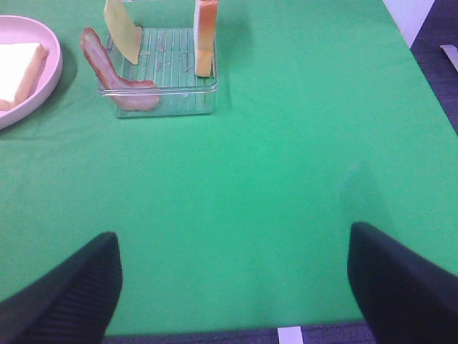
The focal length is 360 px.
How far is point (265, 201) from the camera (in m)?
0.374
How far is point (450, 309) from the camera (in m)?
0.070
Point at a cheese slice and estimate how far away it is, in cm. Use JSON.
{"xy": [23, 60], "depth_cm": 45.8}
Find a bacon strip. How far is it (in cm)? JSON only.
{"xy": [96, 54], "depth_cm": 39.1}
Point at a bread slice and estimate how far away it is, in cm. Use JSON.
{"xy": [205, 12], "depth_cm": 38.9}
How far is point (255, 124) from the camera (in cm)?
43.2
